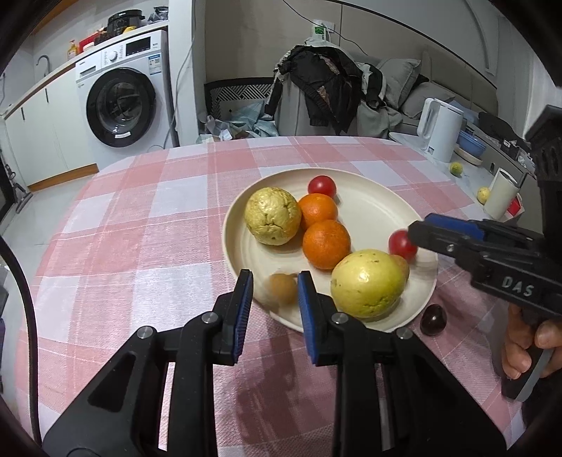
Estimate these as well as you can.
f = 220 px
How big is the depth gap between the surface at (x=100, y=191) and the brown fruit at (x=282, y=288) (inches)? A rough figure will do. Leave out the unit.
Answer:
4
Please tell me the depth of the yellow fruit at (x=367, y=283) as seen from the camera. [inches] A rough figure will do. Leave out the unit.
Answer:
5
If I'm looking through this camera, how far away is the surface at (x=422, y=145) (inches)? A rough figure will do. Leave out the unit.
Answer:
25
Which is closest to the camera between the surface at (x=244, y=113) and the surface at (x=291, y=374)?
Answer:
surface at (x=291, y=374)
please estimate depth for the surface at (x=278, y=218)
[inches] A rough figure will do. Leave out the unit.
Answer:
6
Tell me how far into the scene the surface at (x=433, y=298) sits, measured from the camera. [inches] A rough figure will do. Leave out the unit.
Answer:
6
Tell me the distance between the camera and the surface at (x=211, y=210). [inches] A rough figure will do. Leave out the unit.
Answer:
9
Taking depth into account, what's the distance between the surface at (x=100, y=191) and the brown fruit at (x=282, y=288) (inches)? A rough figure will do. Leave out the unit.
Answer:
12
